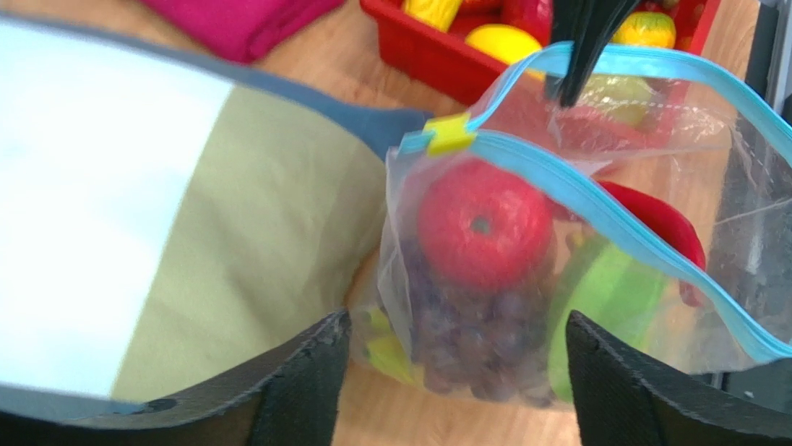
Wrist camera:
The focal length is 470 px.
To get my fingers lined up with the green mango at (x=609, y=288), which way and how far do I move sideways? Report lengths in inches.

Maybe 2.1in right.

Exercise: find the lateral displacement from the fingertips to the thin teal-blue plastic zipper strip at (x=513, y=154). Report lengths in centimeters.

Looks like 1.7cm right.

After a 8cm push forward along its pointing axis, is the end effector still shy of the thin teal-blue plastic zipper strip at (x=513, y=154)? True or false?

False

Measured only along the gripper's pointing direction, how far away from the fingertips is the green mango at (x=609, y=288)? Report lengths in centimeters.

2.1cm ahead.

